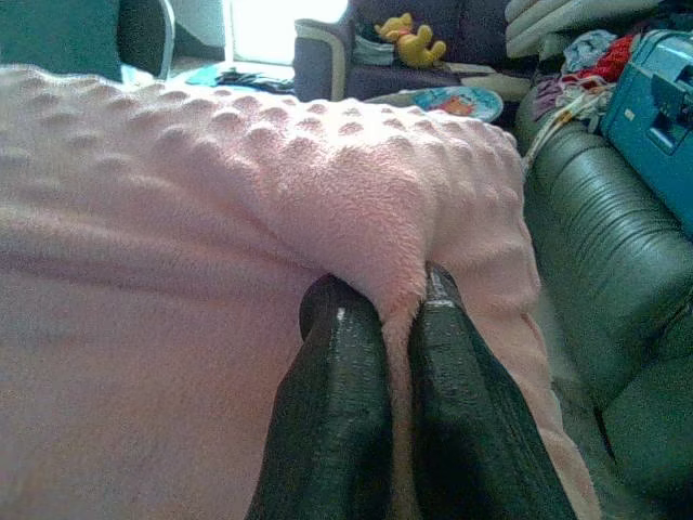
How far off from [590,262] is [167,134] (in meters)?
0.941

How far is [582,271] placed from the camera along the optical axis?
3.008 ft

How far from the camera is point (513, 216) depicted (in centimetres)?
14.8

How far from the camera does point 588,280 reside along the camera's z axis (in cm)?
88.6

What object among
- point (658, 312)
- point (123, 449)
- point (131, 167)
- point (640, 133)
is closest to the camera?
point (123, 449)

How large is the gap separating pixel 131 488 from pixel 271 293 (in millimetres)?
47

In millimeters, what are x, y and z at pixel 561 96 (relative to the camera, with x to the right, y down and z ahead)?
(618, -456, 1248)

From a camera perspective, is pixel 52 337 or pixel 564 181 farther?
pixel 564 181

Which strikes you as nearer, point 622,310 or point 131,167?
point 131,167

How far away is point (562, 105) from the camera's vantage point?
1228mm

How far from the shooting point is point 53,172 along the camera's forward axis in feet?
0.378

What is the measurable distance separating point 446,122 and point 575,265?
0.931 meters

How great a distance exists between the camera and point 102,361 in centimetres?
9.8

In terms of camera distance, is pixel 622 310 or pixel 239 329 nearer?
pixel 239 329

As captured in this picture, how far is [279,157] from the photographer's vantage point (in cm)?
10.7

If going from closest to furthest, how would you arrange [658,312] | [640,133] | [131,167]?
[131,167] < [658,312] < [640,133]

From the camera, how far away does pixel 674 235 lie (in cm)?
74.2

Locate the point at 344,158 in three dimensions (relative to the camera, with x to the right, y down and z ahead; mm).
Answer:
(0, -21, 95)

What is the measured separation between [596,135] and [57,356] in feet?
4.099

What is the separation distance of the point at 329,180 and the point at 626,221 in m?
0.920

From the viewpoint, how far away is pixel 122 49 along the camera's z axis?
854 mm

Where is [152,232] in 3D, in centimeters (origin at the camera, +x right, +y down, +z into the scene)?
(-4.7, -0.6, 10.6)

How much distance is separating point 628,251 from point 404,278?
87.3 cm
